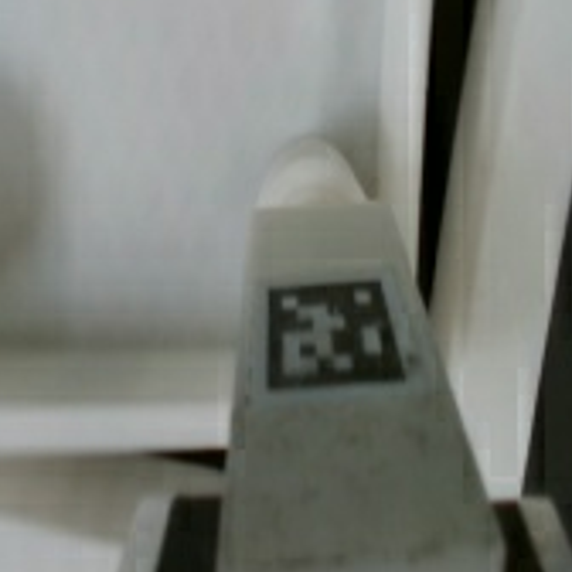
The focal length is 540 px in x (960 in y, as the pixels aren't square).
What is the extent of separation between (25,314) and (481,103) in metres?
0.129

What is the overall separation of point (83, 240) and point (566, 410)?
149mm

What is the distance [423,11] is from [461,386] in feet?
0.193

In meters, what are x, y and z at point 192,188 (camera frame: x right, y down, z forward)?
(-0.027, -0.016, 0.154)

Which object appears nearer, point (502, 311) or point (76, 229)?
point (502, 311)

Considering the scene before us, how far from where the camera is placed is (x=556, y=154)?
0.422ft

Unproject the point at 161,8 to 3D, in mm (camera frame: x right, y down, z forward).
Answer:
(-34, -43, 147)

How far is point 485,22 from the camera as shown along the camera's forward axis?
0.441ft

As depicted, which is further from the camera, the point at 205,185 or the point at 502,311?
the point at 205,185

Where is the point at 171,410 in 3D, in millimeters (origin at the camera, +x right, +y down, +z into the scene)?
(-29, 18, 139)

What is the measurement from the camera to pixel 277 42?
0.149 metres

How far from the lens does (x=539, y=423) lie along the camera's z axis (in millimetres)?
167

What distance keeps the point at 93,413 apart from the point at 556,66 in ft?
0.405

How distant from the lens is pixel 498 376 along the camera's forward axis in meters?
0.137

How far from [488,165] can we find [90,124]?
107mm

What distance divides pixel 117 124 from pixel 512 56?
10.4 centimetres

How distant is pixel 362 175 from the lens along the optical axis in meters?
0.154

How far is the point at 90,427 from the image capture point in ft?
0.456

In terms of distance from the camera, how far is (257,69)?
150mm

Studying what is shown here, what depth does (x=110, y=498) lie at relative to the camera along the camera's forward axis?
14.8 cm
